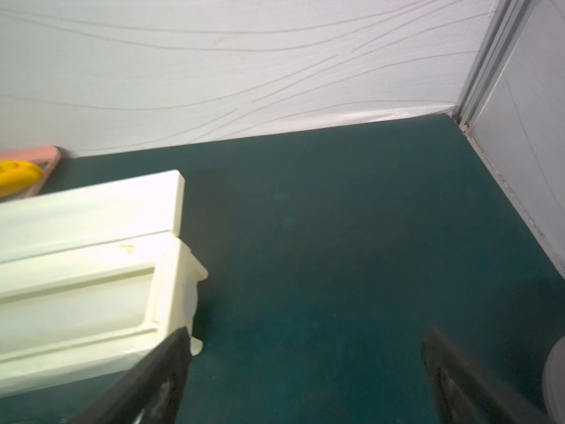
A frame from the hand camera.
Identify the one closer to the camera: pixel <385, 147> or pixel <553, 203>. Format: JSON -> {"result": "pixel <553, 203>"}
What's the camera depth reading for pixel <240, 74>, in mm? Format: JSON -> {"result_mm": 400}
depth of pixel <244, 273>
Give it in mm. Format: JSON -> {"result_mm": 299}
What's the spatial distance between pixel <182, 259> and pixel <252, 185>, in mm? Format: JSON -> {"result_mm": 174}
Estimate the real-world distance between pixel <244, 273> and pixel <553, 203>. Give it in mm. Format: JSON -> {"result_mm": 393}
